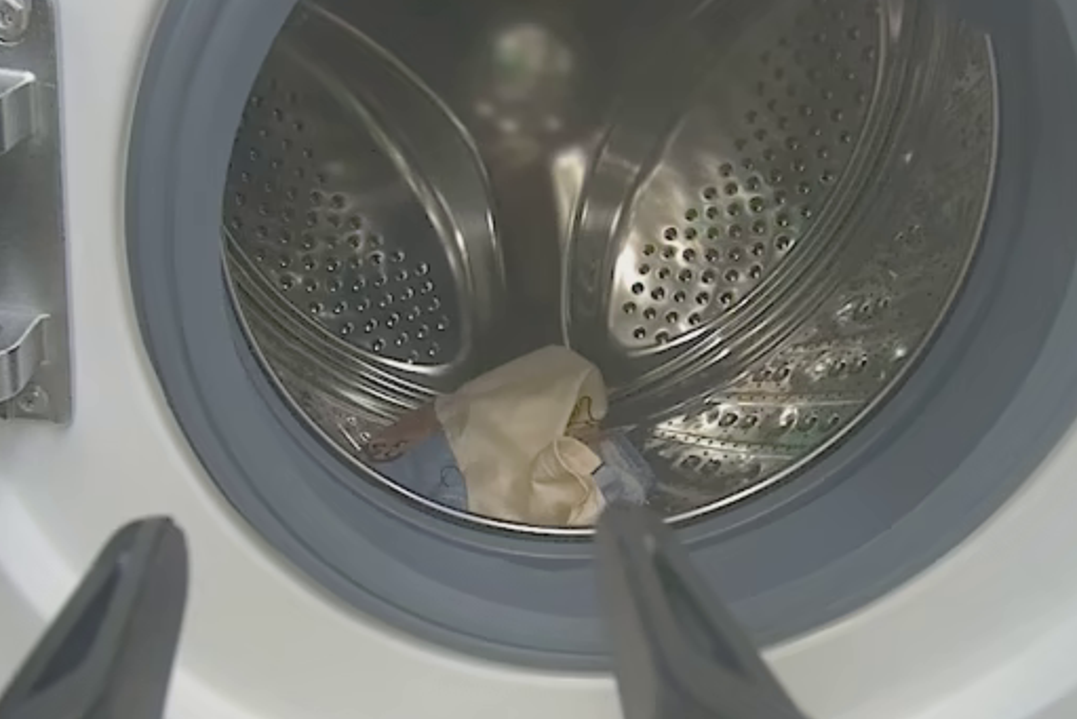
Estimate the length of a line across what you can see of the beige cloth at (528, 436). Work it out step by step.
Real size ≈ 7.5 cm
Endpoints: (447, 436), (593, 436)
Size in pixels = 593 − 447 = 146 px
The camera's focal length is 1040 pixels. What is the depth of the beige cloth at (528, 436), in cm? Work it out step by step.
Distance = focal length × real size ÷ size in pixels = 1040 × 7.5 ÷ 146 = 53.4 cm
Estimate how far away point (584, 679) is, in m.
0.410
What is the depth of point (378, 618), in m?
0.396
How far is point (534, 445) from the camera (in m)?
0.524
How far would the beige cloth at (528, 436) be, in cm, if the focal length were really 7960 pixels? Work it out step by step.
Distance = focal length × real size ÷ size in pixels = 7960 × 7.5 ÷ 146 = 408.9 cm
